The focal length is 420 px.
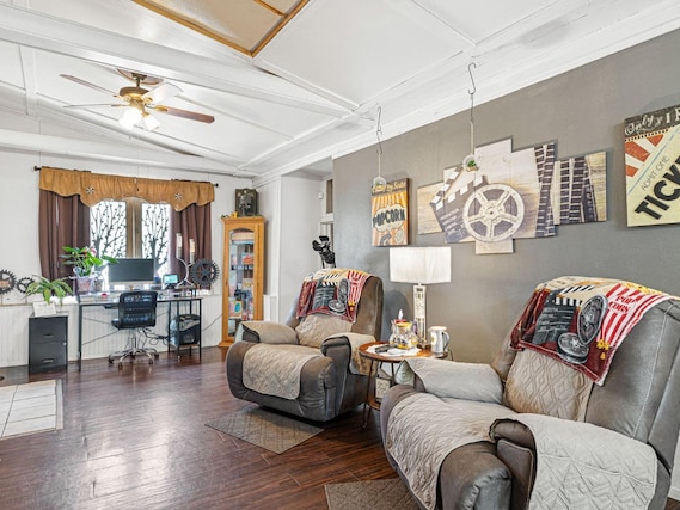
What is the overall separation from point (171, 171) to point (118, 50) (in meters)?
3.40

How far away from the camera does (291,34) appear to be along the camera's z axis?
2692 millimetres

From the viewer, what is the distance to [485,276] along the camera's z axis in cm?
298

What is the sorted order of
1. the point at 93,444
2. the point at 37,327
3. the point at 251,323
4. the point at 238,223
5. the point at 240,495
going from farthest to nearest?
the point at 238,223
the point at 37,327
the point at 251,323
the point at 93,444
the point at 240,495

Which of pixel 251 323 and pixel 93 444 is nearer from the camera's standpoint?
pixel 93 444

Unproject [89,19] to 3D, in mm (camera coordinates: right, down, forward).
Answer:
(-1783, -1675, 3027)

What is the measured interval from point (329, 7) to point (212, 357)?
4292 millimetres

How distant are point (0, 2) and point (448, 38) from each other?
258 cm

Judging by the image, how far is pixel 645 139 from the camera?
83.3 inches

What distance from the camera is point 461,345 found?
3155mm

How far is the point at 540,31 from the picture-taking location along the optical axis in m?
2.34

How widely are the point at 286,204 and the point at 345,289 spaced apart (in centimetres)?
247

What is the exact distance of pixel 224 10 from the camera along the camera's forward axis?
265 centimetres

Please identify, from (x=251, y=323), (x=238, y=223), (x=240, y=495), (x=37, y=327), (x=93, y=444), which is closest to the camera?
(x=240, y=495)

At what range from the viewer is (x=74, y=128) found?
17.4 feet

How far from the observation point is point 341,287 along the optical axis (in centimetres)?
367

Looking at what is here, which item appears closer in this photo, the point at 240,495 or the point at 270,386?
the point at 240,495

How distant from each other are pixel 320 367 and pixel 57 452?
1726 mm

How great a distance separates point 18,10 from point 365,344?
2950 millimetres

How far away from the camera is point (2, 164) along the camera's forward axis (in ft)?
16.3

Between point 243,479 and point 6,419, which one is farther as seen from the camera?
point 6,419

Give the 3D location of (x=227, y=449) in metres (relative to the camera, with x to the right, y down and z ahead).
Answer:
(-0.71, 1.24, 2.68)

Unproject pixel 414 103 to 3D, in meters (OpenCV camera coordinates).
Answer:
(0.60, -1.23, 3.41)
